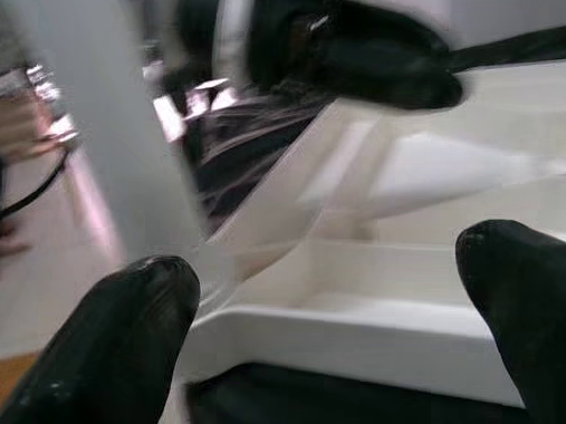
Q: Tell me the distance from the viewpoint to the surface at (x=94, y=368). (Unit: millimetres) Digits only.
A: 61
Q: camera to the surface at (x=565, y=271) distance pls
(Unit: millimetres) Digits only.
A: 69
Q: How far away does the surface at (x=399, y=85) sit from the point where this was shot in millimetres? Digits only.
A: 199
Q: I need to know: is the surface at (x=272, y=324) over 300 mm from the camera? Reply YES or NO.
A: NO
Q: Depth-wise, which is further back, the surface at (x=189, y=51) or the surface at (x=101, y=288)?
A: surface at (x=189, y=51)
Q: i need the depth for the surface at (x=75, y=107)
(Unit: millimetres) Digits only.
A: 154
